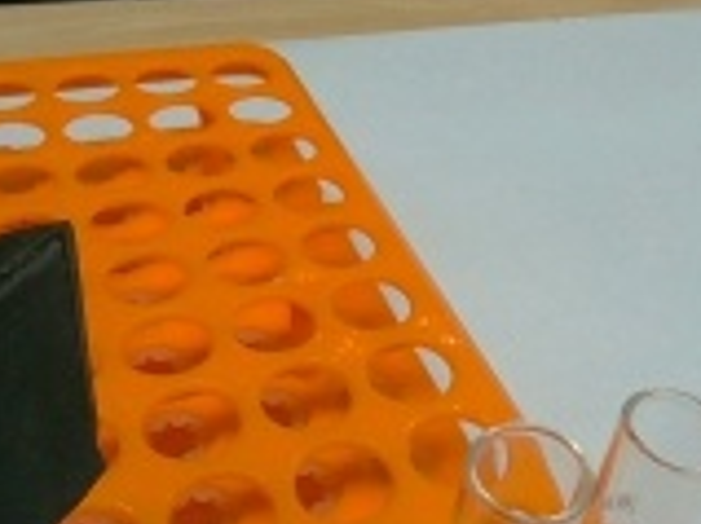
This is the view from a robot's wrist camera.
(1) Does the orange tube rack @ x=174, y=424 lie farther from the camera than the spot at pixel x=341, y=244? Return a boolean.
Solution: False
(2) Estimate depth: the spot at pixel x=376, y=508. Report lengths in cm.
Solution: 17.9
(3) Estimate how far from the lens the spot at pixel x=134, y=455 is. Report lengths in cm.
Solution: 18.5
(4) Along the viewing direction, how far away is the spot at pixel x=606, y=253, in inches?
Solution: 12.6
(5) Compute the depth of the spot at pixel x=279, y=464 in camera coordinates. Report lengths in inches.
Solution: 7.3
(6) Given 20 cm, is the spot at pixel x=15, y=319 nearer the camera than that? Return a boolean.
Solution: True
